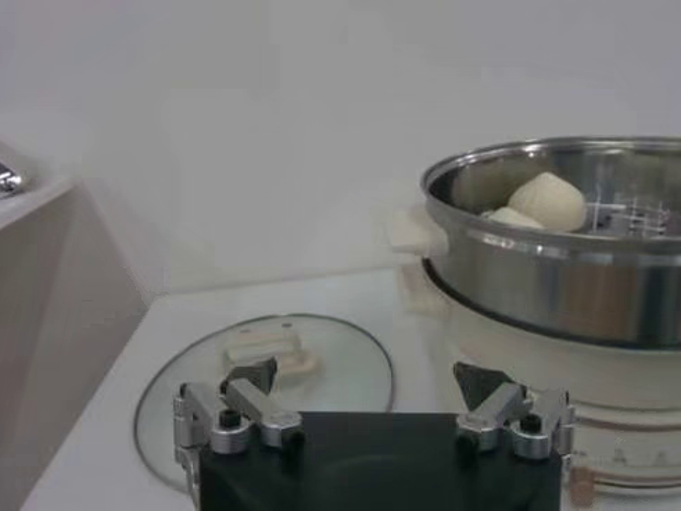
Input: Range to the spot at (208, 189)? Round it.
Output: 0.69 m
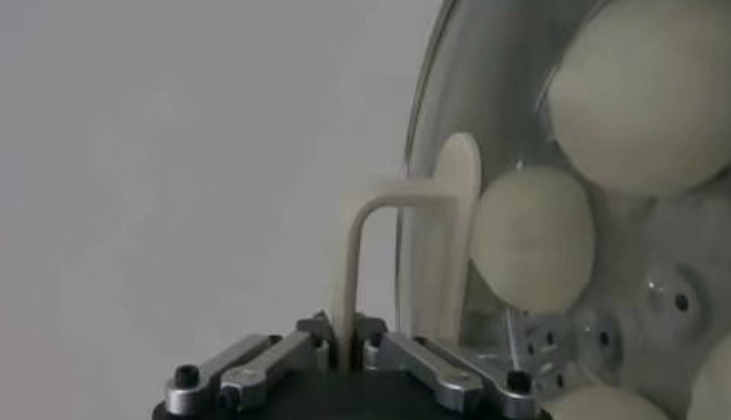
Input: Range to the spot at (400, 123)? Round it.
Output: 0.48 m
